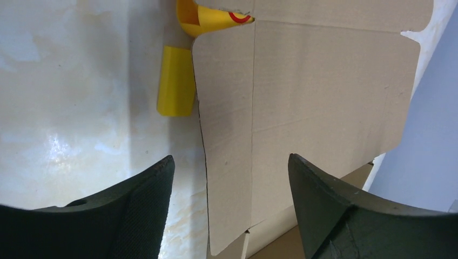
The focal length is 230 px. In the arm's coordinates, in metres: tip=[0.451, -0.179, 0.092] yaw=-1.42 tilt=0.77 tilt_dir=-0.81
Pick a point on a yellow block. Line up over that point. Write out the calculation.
Yellow block: at (177, 83)
Where the gripper would land: (215, 147)
Error right in the image ~ -0.005 m
Error up in the image ~ 0.038 m
Image right, in the arm's axes = (cos(yaw), sin(yaw)) = (cos(-1.42), sin(-1.42)) = (0.150, -0.989)
Image up, in the arm's axes = (-sin(yaw), cos(yaw)) = (0.989, 0.150)
Move = error right * image right + error up * image up = -0.005 * (0.150, -0.989) + 0.038 * (0.989, 0.150) = (0.037, 0.011) m
Goal = tip + move = (0.451, -0.179) + (0.037, 0.011) = (0.488, -0.168) m
Length of the move = sqrt(0.037**2 + 0.011**2) = 0.039 m
Lined up to begin with (within 0.02 m)? 0.039 >= 0.02, so no
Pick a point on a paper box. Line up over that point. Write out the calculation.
Paper box: at (304, 73)
Where the gripper would land: (215, 147)
Error right in the image ~ 0.097 m
Error up in the image ~ 0.038 m
Image right, in the arm's axes = (cos(yaw), sin(yaw)) = (cos(-1.42), sin(-1.42)) = (0.150, -0.989)
Image up, in the arm's axes = (-sin(yaw), cos(yaw)) = (0.989, 0.150)
Move = error right * image right + error up * image up = 0.097 * (0.150, -0.989) + 0.038 * (0.989, 0.150) = (0.052, -0.090) m
Goal = tip + move = (0.451, -0.179) + (0.052, -0.090) = (0.503, -0.269) m
Length of the move = sqrt(0.052**2 + (-0.090)**2) = 0.104 m
Lined up to begin with (within 0.02 m)? 0.104 >= 0.02, so no
